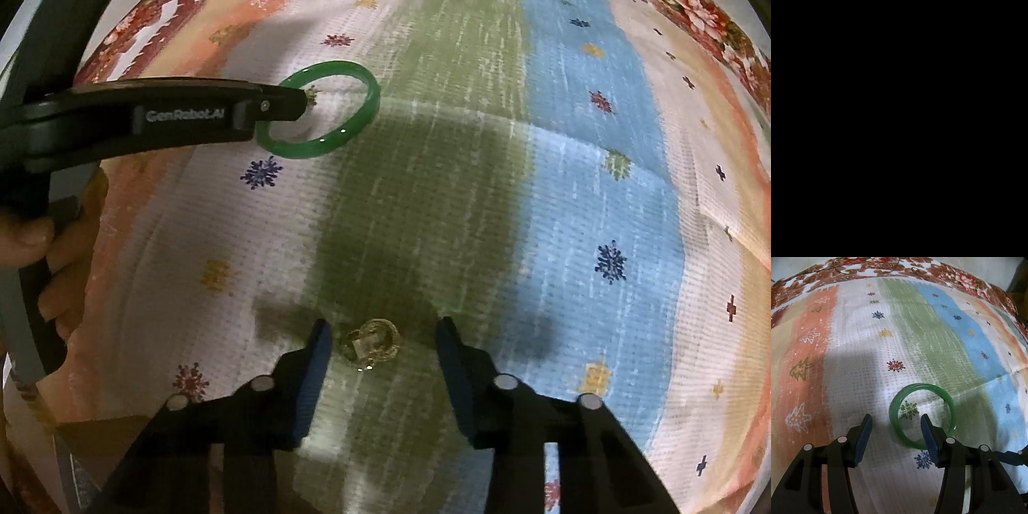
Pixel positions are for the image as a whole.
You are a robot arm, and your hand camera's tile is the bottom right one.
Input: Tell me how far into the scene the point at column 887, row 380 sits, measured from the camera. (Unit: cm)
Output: 14.1 cm
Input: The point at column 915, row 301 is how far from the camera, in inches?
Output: 9.5 in
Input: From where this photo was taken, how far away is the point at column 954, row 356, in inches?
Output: 7.0 in
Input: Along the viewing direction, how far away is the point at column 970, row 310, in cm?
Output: 28.8 cm
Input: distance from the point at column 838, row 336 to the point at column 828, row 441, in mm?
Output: 146 mm
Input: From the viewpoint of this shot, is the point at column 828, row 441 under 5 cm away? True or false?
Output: False
